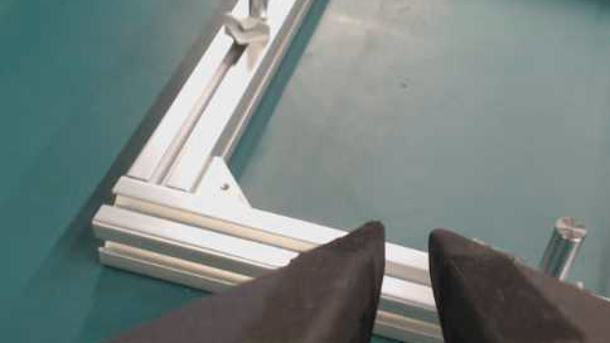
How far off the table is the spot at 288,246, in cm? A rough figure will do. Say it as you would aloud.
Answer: two centimetres
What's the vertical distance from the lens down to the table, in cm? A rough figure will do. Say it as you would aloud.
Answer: thirty-one centimetres
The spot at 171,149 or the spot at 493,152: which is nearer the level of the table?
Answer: the spot at 493,152
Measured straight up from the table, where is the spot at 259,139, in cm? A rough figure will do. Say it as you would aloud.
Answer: zero centimetres
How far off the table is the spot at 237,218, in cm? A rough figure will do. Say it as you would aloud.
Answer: three centimetres
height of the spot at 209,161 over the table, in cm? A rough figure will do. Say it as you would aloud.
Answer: two centimetres
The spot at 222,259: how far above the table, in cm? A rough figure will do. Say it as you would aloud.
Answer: two centimetres
